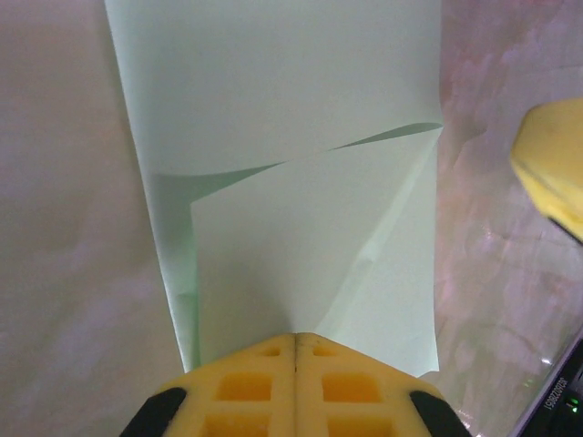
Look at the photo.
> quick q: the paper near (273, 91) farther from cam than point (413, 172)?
no
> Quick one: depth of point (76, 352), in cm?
around 6.1 centimetres
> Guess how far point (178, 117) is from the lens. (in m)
around 0.065 metres
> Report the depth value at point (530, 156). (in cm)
around 8.8 centimetres
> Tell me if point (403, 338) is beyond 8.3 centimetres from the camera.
yes
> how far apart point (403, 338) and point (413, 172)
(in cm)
around 6.1 centimetres
